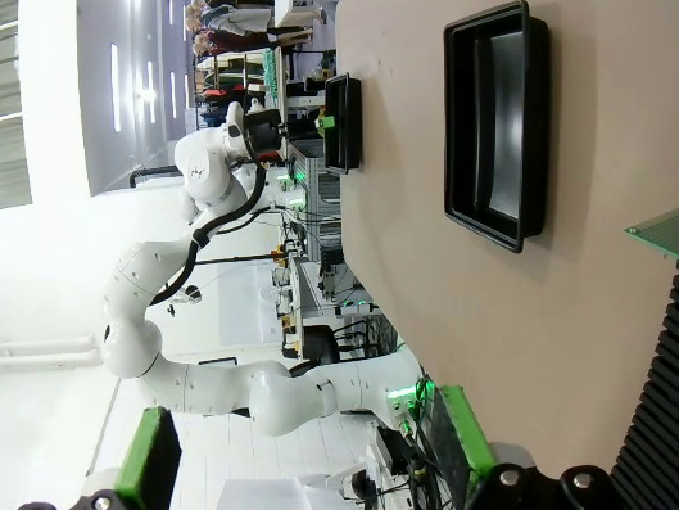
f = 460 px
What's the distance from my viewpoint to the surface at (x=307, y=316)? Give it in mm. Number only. 3075
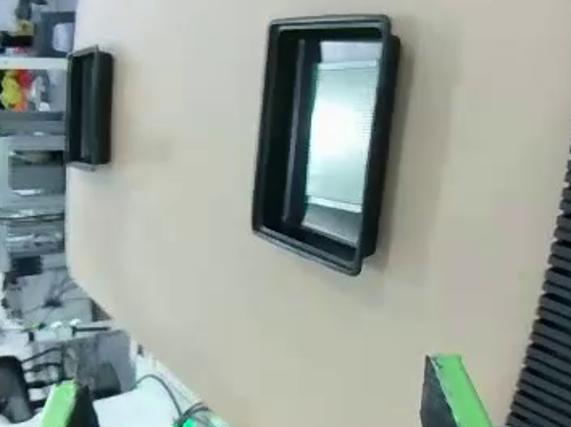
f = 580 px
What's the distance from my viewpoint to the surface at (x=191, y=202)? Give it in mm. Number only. 666
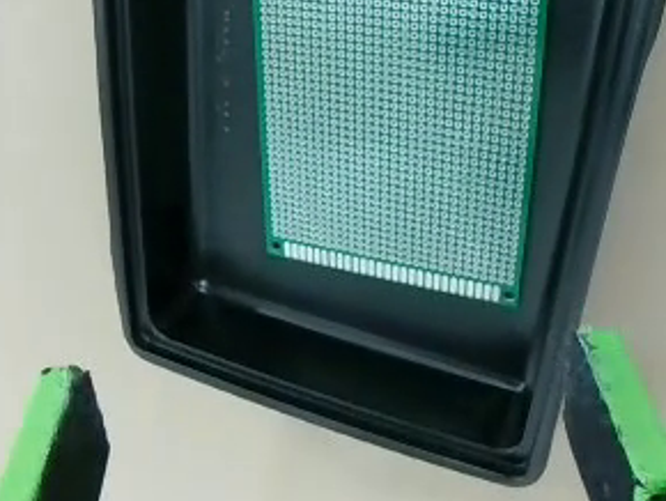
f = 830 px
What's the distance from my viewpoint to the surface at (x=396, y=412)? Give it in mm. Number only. 244
